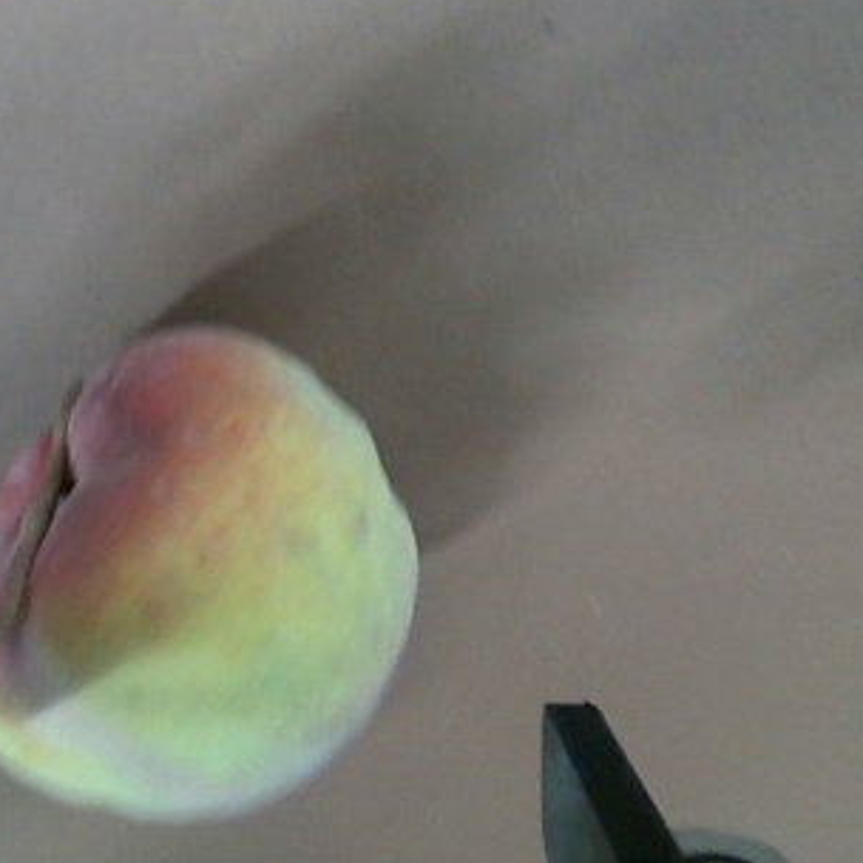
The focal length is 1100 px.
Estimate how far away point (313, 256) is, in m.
0.198
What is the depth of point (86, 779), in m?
0.164
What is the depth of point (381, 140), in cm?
19.0
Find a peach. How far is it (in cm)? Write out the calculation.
Pixel: (188, 572)
Edges: (29, 782), (346, 407)
Span in the image = √((346 − 29)² + (782 − 407)²) = 491 px
Actual span ≈ 7.6 cm
Distance from the camera = focal length × actual span ÷ span in the image = 1100 × 7.6 ÷ 491 = 17.0 cm
